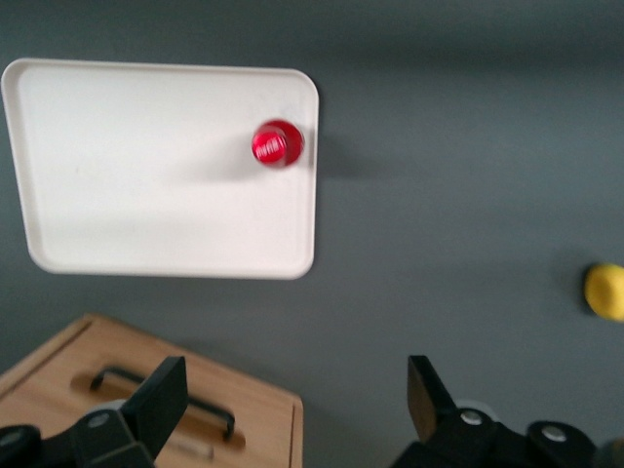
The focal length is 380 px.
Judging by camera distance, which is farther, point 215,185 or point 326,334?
point 326,334

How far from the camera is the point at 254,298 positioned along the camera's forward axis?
21.06 inches

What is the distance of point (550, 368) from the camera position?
583mm

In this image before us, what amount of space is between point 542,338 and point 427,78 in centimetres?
42.3

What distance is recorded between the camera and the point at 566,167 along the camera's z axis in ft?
1.645

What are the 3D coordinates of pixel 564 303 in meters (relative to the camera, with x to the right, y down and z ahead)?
(0.369, 0.103, 0.555)

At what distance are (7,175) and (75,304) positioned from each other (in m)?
0.191

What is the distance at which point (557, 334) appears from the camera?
1.865 feet

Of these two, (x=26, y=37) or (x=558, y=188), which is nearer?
(x=26, y=37)

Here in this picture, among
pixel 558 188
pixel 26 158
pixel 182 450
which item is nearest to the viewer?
pixel 182 450

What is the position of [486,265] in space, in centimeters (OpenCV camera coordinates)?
(24.2, 4.5, 53.4)

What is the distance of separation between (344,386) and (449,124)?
0.409m

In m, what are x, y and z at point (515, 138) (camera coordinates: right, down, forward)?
(0.260, -0.125, 0.489)

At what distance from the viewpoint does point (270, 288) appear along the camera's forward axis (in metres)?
0.532

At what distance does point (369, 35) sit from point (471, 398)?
1.810 feet

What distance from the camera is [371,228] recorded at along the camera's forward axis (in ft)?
1.686

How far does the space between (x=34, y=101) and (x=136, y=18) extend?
0.164 metres

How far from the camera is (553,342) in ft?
1.875

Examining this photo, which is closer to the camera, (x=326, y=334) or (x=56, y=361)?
(x=56, y=361)

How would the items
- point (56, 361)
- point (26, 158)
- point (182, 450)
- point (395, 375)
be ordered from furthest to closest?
point (395, 375), point (26, 158), point (56, 361), point (182, 450)

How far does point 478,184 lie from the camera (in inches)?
19.82

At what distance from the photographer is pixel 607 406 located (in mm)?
606

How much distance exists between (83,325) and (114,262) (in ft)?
0.304
